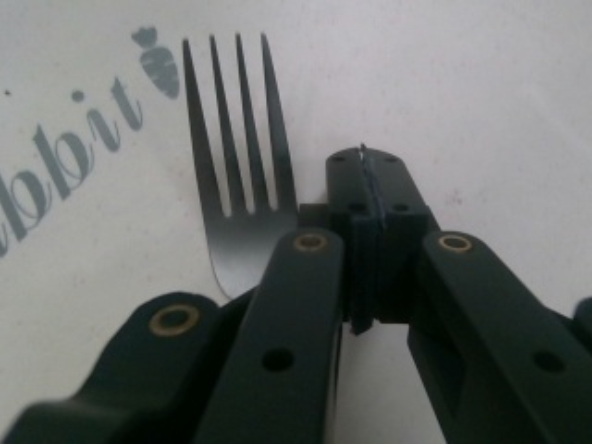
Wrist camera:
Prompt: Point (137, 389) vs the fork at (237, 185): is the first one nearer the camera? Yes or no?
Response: Yes.

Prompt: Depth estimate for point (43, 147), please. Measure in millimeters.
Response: 103 mm.

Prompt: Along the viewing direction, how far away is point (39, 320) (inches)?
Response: 3.9 in.

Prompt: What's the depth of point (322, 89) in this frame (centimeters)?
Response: 11.1 cm.

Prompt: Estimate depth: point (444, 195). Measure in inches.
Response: 4.4 in.

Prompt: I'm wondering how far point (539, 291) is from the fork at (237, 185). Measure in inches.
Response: 3.6 in.

